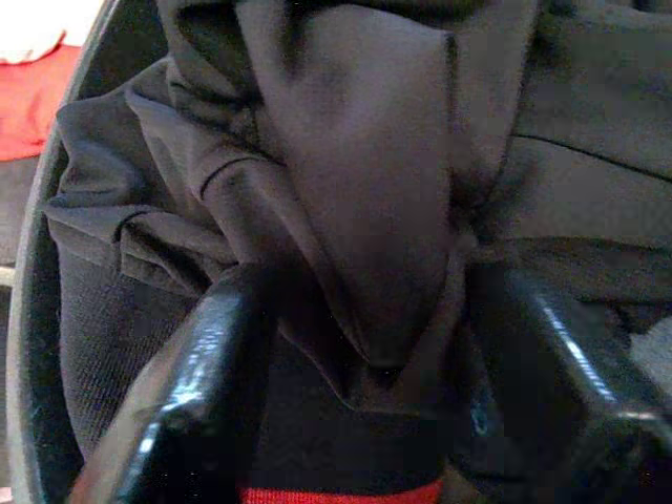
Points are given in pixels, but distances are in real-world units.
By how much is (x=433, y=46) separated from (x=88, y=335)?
11.5cm

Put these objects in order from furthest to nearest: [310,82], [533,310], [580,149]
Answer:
[580,149]
[310,82]
[533,310]

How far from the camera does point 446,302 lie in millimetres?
95

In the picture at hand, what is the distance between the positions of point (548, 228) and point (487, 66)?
0.045 metres

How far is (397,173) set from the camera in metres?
0.086

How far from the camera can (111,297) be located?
122 mm

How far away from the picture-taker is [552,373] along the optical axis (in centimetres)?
6.5

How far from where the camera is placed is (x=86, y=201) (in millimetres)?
133

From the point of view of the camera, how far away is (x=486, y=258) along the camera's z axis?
9.5 centimetres

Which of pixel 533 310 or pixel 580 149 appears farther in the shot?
pixel 580 149

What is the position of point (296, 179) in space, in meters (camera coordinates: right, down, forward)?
(-0.009, -0.015, 0.096)

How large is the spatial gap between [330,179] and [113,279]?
77mm

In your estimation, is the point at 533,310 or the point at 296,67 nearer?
the point at 533,310

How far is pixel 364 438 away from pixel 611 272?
78 millimetres

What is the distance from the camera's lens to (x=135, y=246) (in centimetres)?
11.9

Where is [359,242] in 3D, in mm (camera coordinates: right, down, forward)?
(5, -1, 93)

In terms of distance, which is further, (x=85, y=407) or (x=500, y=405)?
(x=85, y=407)

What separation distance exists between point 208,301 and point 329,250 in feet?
0.106

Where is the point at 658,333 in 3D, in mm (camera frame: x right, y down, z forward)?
(88, 24, 116)

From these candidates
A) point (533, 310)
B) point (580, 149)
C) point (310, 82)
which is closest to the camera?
point (533, 310)

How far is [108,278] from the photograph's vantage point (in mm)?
125

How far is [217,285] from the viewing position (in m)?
0.079

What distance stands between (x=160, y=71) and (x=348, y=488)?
147mm
